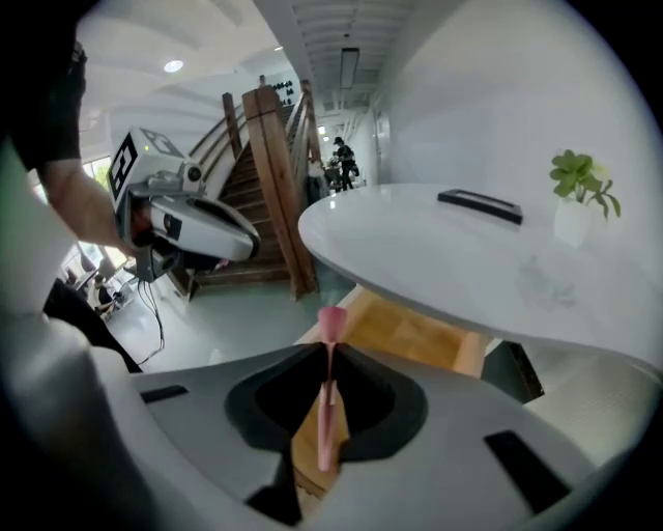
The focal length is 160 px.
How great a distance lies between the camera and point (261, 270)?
1.210 meters

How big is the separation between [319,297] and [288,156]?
0.925 m

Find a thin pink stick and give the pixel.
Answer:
(333, 320)

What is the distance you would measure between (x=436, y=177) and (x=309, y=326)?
169.6 centimetres

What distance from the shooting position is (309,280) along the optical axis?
3.607 ft

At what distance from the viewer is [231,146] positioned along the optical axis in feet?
6.347

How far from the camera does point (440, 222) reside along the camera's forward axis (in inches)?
6.66

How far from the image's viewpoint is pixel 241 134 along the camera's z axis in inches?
82.41

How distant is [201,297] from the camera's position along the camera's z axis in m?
1.173

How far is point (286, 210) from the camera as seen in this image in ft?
2.687

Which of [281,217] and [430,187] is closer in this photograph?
[430,187]

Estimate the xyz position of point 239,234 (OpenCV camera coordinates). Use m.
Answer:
(-0.080, -0.026, 0.120)

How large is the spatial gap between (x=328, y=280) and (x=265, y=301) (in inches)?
20.69

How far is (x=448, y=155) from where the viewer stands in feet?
3.183

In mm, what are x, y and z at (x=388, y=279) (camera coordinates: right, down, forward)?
(37, 9, 99)

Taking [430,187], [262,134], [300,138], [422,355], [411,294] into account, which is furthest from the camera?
[300,138]

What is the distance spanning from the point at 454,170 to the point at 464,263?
4.716 ft

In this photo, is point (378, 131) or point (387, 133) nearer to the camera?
point (387, 133)
